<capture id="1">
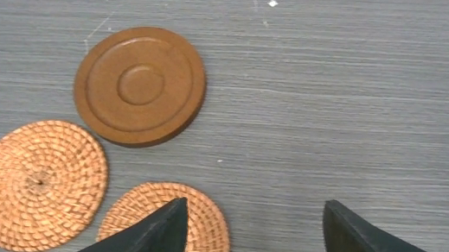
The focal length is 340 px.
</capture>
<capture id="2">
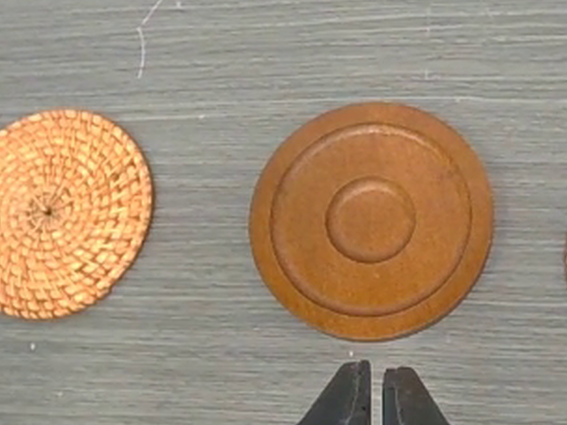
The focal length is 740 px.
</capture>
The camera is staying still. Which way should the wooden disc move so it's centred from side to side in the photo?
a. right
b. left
b

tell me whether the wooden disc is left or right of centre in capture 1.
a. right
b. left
b

